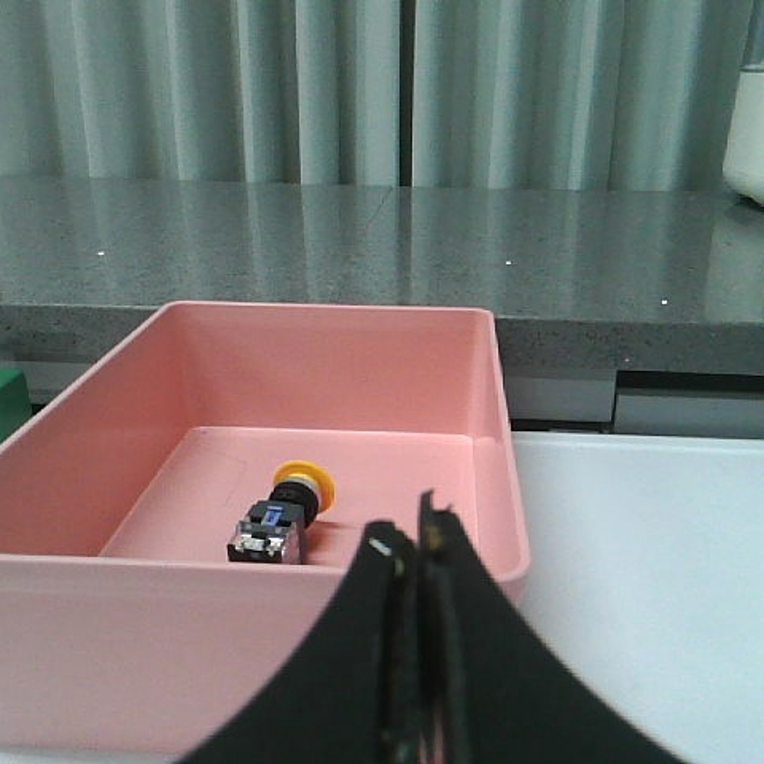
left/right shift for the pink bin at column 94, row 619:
11.8 cm to the left
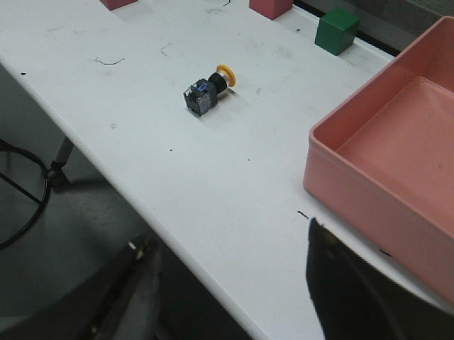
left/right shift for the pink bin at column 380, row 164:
19.6 cm to the right
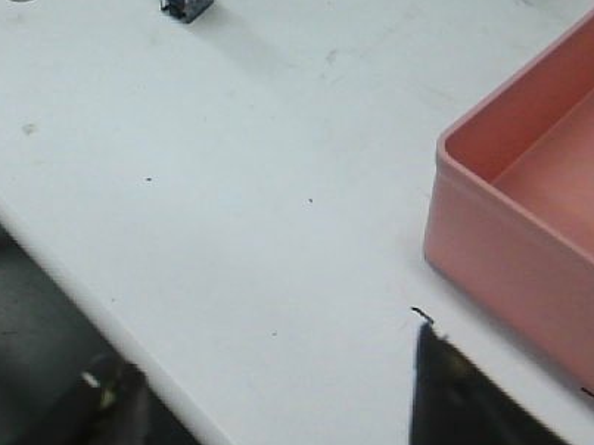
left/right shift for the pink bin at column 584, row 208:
19.7 cm to the right
